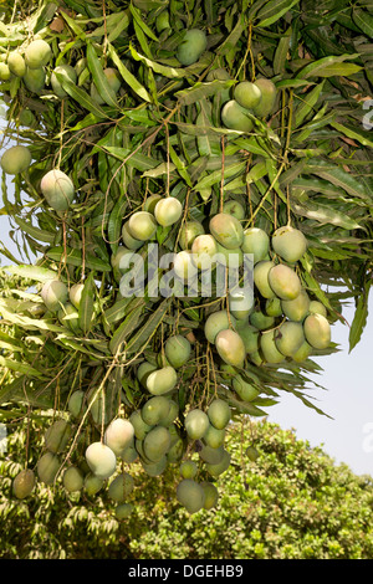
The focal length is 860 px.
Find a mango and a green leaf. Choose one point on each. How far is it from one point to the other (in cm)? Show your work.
Mango: pixel (57, 189), depth ≈ 211.5 cm
Green leaf: pixel (325, 66), depth ≈ 193.3 cm
Gap in the image plane ≈ 67.5 cm
Depth gap = 211.5 - 193.3 = 18.2 cm
Total distance = √(gap in the image plane² + depth gap²) = √(67.5² + 18.2²) = 69.9 cm
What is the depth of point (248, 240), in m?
1.951
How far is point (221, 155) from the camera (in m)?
1.998
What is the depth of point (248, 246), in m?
1.952
